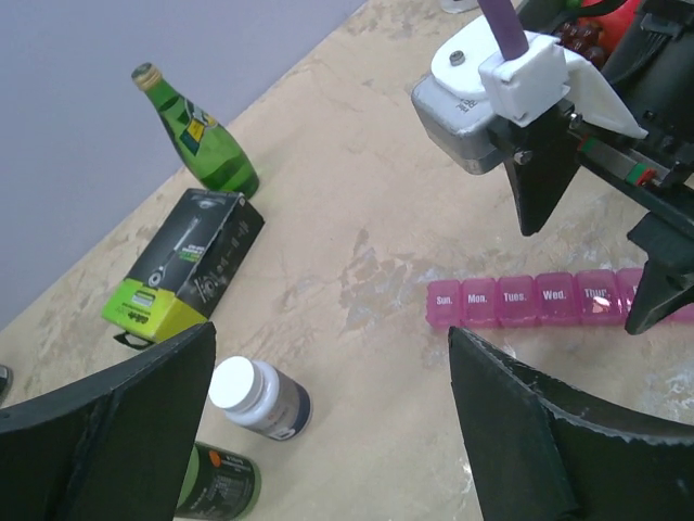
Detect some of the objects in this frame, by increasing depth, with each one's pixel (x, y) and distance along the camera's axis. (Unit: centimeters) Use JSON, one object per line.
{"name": "green cylindrical can", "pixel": [219, 485], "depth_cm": 29.8}
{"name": "white pill bottle", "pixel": [254, 395], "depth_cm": 30.0}
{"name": "pink weekly pill organizer", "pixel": [601, 296], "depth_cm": 30.6}
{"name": "black and green box", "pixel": [178, 281], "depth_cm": 43.8}
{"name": "green glass bottle", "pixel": [207, 150], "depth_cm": 48.8}

